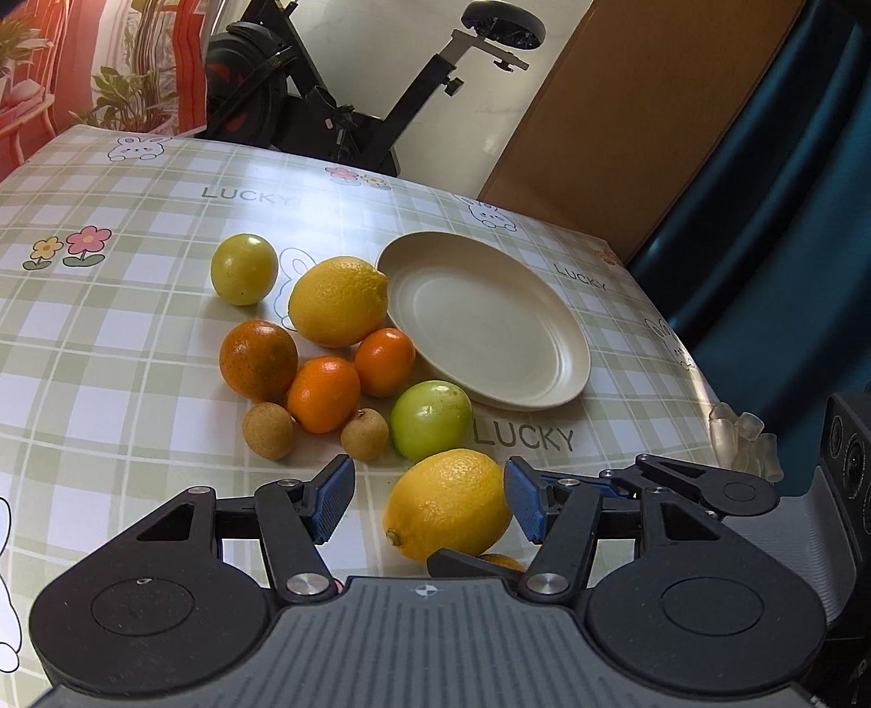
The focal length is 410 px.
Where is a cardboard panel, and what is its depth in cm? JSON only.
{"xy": [626, 120], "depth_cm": 53.0}
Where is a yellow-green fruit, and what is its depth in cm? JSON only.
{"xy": [244, 268], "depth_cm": 22.6}
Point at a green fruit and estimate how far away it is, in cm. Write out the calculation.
Pixel: (431, 420)
Endpoints: (390, 432), (471, 404)
Span in the image = √((471 - 390)² + (432 - 404)²) = 86 px
Real span ≈ 4.6 cm
Distance = focal length × real span / span in the image = 410 × 4.6 / 86 = 21.9 cm
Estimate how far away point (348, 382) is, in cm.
21.1
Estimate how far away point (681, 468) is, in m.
0.172
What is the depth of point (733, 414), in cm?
37.8
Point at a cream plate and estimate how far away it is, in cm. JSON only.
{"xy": [566, 349], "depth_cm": 34.7}
